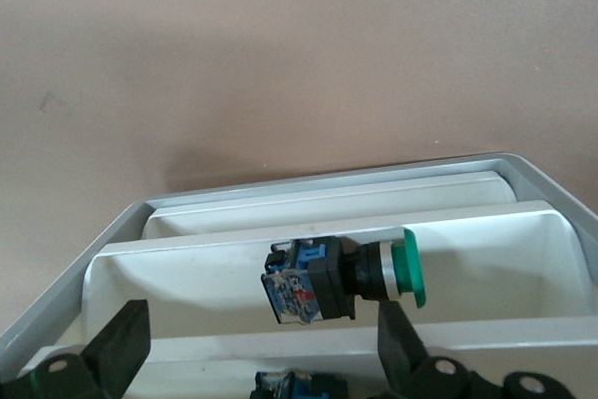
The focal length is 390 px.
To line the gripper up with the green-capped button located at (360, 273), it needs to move 4.5 centimeters to the right.
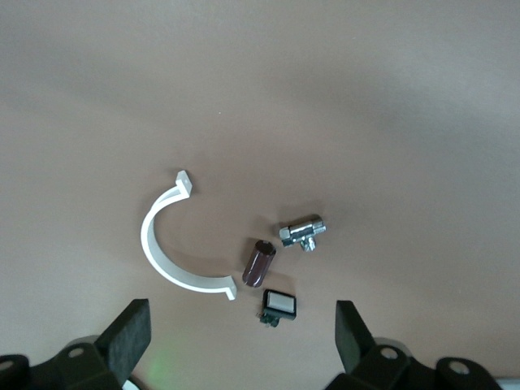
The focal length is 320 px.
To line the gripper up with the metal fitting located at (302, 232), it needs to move 6.0 centimeters to the right.
